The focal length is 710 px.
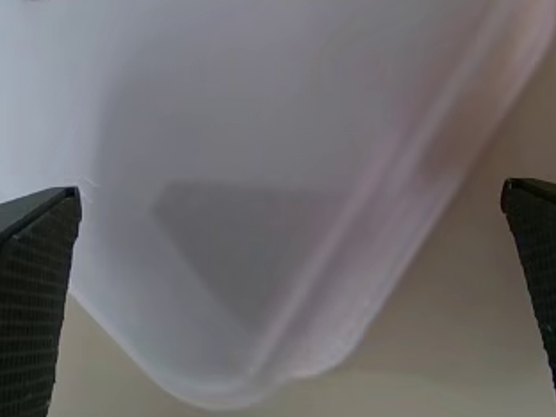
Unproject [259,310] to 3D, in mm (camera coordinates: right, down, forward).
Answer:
(-3, 15, 104)

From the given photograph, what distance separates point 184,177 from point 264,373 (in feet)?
0.100

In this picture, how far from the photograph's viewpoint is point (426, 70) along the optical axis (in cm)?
8.9

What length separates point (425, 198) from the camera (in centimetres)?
9.9

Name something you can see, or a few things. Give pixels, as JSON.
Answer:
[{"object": "box", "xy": [212, 75]}]

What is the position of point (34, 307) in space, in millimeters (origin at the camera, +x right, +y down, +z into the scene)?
(-29, 12, 82)

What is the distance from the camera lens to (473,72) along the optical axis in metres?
0.091

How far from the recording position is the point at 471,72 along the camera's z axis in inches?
3.59

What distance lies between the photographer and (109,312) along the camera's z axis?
11.2 centimetres

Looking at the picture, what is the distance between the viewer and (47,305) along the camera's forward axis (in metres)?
0.088

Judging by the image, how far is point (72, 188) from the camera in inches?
3.77

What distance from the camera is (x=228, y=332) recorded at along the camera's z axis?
0.105m
